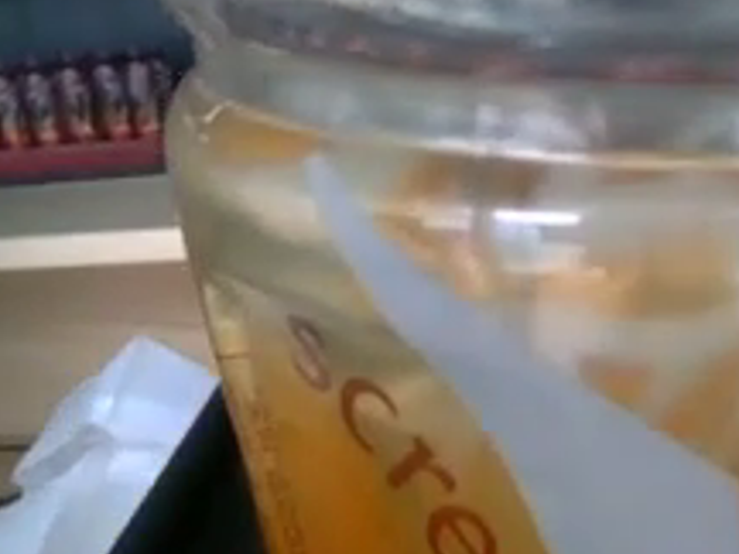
The surface at (94, 463) lies at roughly 0.54 m from the camera.
Relative to the camera, the surface at (76, 514) sits at a depth of 0.54 m.
Given the surface at (70, 463) and the surface at (59, 63), the farther one from the lens is the surface at (59, 63).
The 3D distance between the surface at (11, 111) and the surface at (70, 463) comes to 1.82 m.
